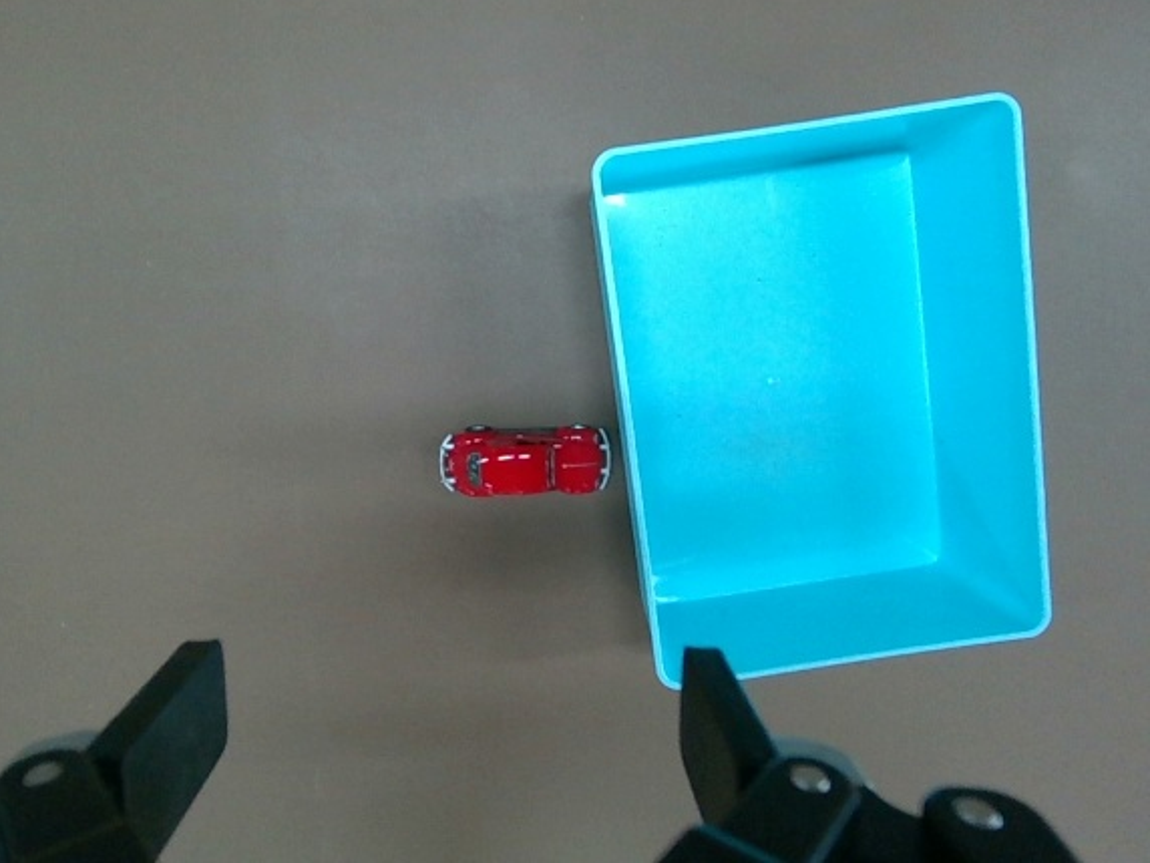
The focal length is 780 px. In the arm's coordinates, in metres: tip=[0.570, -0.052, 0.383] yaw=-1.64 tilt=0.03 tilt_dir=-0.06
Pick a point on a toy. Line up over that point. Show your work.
Toy: at (487, 461)
Where the gripper would land: (491, 419)
Offset right in the picture: about -0.002 m
Offset up in the picture: about -0.022 m
Picture right, in the arm's axes = (cos(yaw), sin(yaw)) = (cos(-1.64), sin(-1.64)) = (-0.069, -0.998)
Picture up, in the arm's axes = (-sin(yaw), cos(yaw)) = (0.998, -0.069)
Move = offset right * picture right + offset up * picture up = -0.002 * (-0.069, -0.998) + (-0.022) * (0.998, -0.069) = (-0.022, 0.004) m
New position = tip + move = (0.570, -0.052) + (-0.022, 0.004) = (0.548, -0.048) m
Distance to move = sqrt((-0.022)^2 + 0.004^2) = 0.022 m
Lined up before moving (within 0.02 m)? 0.022 >= 0.02, so no
